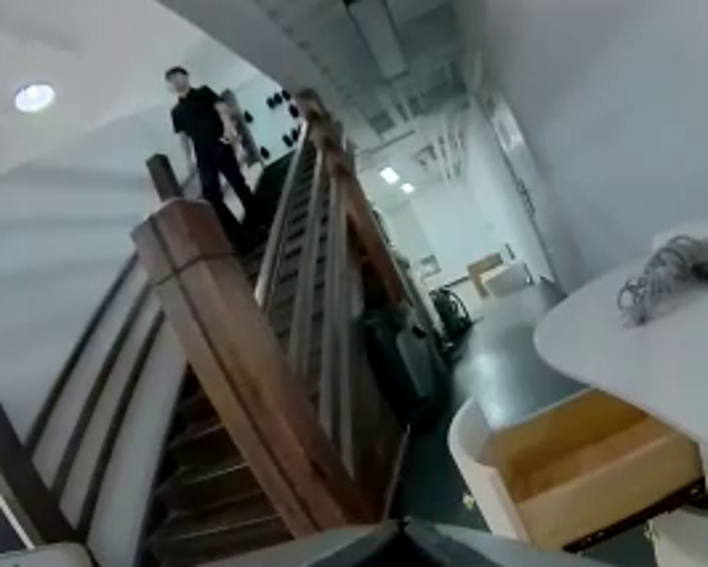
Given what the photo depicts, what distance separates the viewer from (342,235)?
98.29 inches

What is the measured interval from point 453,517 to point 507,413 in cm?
75.4

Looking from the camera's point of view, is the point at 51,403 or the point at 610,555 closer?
the point at 610,555

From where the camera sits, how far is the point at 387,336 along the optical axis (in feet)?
7.044

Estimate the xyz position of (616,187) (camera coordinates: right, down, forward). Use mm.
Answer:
(1034, -408, 1398)

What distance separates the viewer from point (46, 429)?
155.5 centimetres

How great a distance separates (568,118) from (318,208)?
1.238 meters

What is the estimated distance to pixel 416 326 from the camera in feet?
7.820

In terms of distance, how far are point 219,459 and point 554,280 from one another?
3.217m

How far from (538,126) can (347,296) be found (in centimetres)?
145.3

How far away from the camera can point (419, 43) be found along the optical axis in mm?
2974

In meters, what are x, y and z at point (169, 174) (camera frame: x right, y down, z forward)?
(-1.526, -0.907, 3.206)

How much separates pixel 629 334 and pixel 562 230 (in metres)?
2.390

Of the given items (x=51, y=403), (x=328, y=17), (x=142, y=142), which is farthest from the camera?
(x=142, y=142)

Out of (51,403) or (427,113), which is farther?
(427,113)

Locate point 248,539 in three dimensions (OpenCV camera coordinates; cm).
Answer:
(-44.5, 100.4, 141.5)

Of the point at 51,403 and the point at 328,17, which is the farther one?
the point at 328,17

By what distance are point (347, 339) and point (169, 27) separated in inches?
206.65

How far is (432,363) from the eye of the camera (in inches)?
94.54

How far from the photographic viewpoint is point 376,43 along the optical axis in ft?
7.655

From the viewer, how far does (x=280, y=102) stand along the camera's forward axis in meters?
6.606

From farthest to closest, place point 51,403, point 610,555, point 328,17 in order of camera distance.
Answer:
point 328,17 > point 51,403 > point 610,555

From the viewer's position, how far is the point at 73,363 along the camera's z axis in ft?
6.074
